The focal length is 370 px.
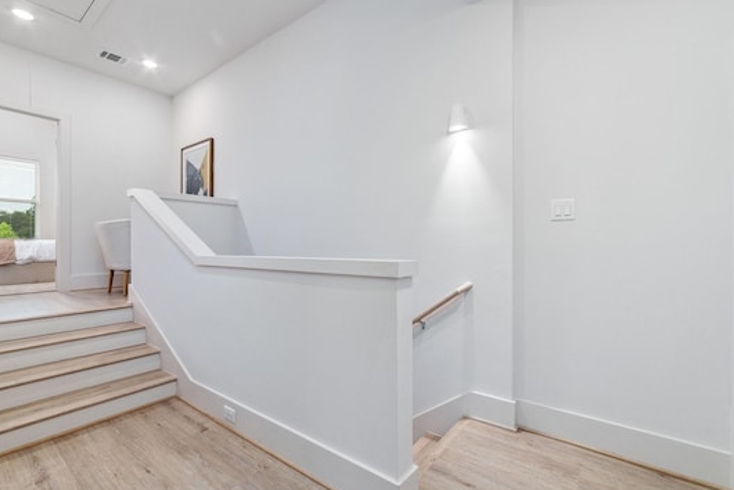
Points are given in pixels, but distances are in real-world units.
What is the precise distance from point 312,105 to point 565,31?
1.97m

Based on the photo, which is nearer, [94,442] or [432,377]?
[94,442]

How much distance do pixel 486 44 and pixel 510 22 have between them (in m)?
0.16

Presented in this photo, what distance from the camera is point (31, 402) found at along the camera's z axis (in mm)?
2106

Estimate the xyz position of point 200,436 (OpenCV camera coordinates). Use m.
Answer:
(-0.96, 1.10, 2.07)

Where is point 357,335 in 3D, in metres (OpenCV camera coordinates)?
(-0.04, 0.38, 1.57)

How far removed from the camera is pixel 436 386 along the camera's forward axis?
2564 mm

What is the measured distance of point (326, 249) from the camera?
318 cm

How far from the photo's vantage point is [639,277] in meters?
1.96

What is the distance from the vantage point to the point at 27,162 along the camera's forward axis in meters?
6.30

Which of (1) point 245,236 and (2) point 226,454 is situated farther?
(1) point 245,236

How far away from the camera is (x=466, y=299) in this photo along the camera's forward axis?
7.84 ft

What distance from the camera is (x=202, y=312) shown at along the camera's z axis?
7.76ft

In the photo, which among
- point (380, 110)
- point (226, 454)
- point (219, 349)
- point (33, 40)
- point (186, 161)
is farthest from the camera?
point (186, 161)

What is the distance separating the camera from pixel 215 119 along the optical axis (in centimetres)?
436

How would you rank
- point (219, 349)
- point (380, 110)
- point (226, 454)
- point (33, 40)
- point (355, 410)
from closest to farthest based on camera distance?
1. point (355, 410)
2. point (226, 454)
3. point (219, 349)
4. point (380, 110)
5. point (33, 40)

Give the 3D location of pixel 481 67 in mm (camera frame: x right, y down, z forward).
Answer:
(689, -1087, 2336)

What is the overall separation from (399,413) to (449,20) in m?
2.39

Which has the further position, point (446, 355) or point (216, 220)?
point (216, 220)

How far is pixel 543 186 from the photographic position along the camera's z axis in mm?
2202

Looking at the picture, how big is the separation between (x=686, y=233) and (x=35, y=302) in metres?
4.78

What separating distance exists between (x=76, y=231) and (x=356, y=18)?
12.7 feet

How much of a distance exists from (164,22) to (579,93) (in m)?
3.55
